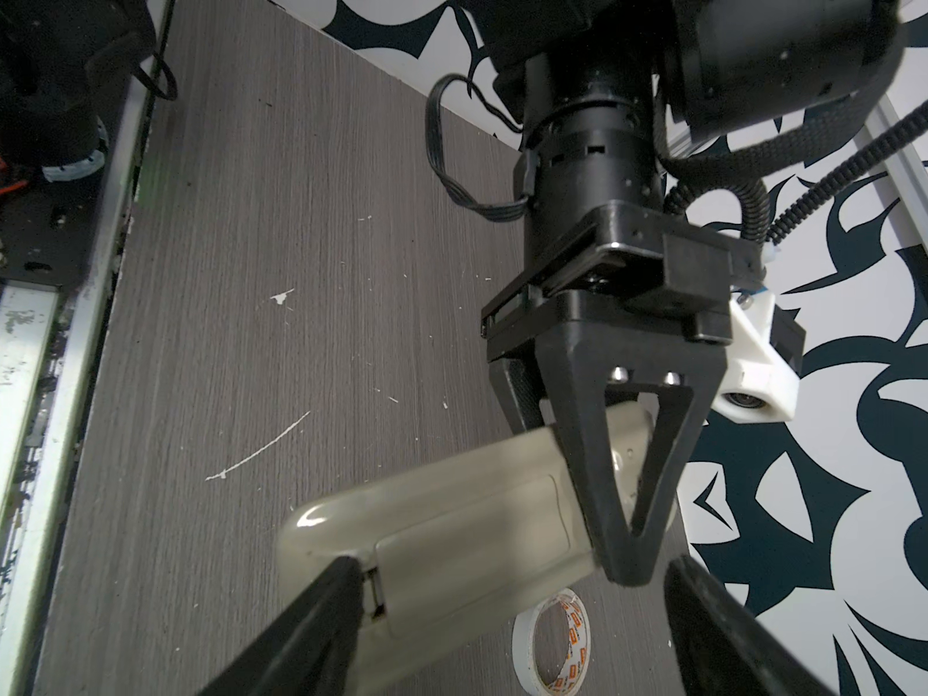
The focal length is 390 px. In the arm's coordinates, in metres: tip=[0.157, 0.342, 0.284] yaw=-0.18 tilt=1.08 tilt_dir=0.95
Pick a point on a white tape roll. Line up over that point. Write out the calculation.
White tape roll: pixel (524, 670)
Where the gripper would land: (465, 573)
Offset right in the picture ≈ 0.230 m
Offset up in the picture ≈ -0.086 m
Picture right, in the arm's axes = (cos(yaw), sin(yaw)) = (cos(-0.18), sin(-0.18)) = (0.984, -0.179)
Picture up, in the arm's axes = (-sin(yaw), cos(yaw)) = (0.179, 0.984)
Move = offset right × picture right + offset up × picture up = 0.230 × (0.984, -0.179) + (-0.086) × (0.179, 0.984) = (0.211, -0.126) m
Target = tip + move = (0.157, 0.342) + (0.211, -0.126) = (0.368, 0.216) m
Distance to move = √(0.211² + (-0.126)²) = 0.246 m
Lined up before moving (within 0.02 m)? 0.246 ≥ 0.02, so no
